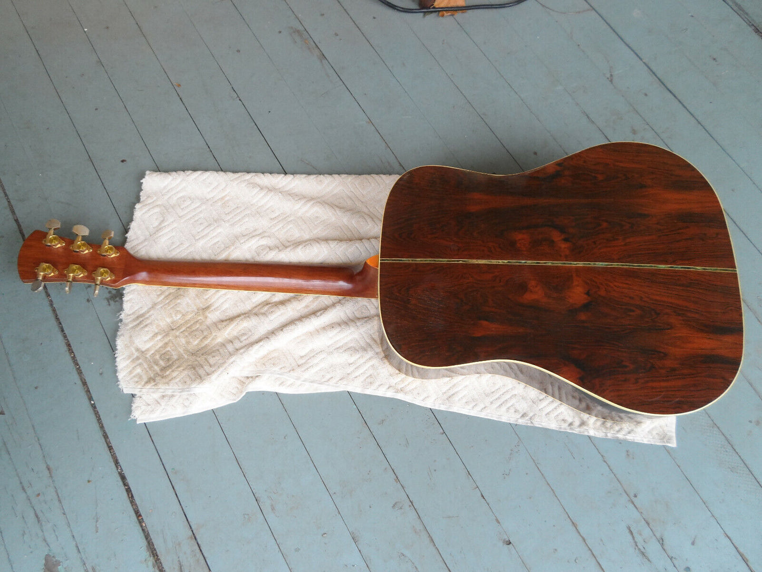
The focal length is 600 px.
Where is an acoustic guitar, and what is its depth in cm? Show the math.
Pixel: (514, 276)
Edges: (23, 255), (738, 292)
Apparent size = sqrt((738 - 23)^2 + (292 - 255)^2) = 716 px
True size ≈ 101.0 cm
Distance = focal length * true size / apparent size = 600 * 101.0 / 716 = 84.6 cm
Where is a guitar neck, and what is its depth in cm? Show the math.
Pixel: (186, 270)
Edges: (18, 261), (375, 282)
Apparent size = sqrt((375 - 18)^2 + (282 - 261)^2) = 358 px
True size ≈ 54.1 cm
Distance = focal length * true size / apparent size = 600 * 54.1 / 358 = 90.7 cm
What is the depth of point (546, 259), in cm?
85.5
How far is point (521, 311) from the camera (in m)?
0.84
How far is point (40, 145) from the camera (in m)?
1.05
